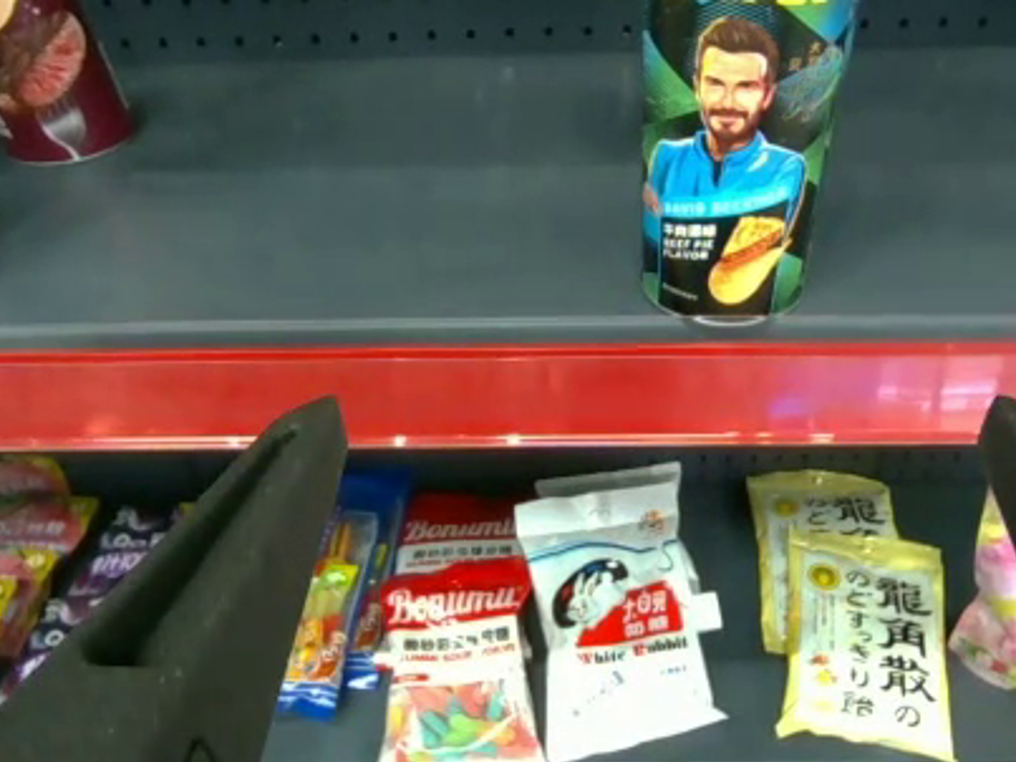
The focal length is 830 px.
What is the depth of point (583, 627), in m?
0.675
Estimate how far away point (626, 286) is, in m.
0.340
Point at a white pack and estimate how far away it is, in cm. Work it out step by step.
Pixel: (629, 679)
Edges: (586, 496), (636, 743)
Size in the image = √((636 − 586)² + (743 − 496)²) = 252 px
Physical size ≈ 20.9 cm
Distance from the camera = focal length × physical size ÷ size in the image = 830 × 20.9 ÷ 252 = 68.8 cm
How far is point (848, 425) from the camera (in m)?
0.326
